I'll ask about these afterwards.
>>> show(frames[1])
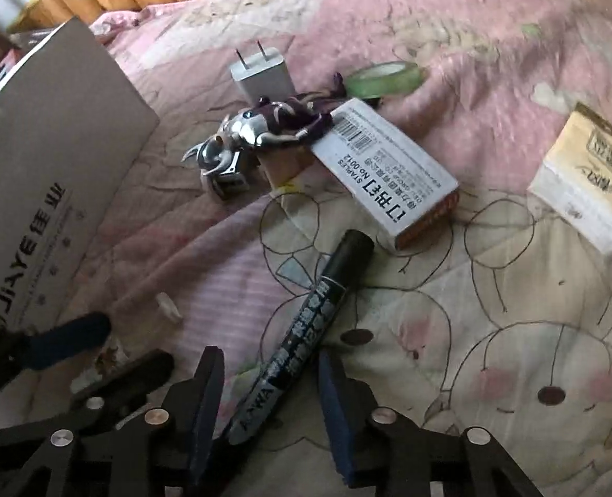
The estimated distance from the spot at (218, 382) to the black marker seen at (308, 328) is 3.9 centimeters.
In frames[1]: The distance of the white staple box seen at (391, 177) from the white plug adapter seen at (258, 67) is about 10.2 centimeters.
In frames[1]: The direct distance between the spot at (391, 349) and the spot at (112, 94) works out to 24.1 centimeters.
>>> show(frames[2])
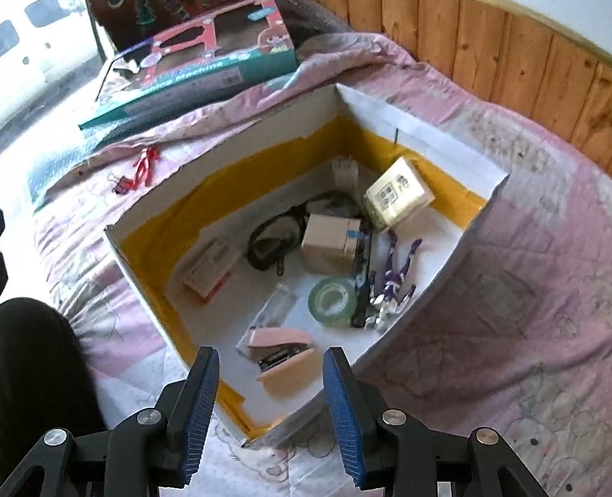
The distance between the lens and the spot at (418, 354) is 28.9 centimeters.
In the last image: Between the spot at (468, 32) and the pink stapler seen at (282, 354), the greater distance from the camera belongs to the spot at (468, 32).
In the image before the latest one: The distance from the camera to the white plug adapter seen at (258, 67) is 16.4 centimeters.
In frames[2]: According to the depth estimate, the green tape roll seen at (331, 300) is 32.2 centimeters from the camera.
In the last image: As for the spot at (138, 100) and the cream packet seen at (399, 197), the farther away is the spot at (138, 100).
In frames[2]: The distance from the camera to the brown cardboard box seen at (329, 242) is 31.4 centimeters.
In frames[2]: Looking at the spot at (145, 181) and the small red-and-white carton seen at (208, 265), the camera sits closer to the small red-and-white carton seen at (208, 265).
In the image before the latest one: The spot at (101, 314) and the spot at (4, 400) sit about 10.6 centimeters from each other.
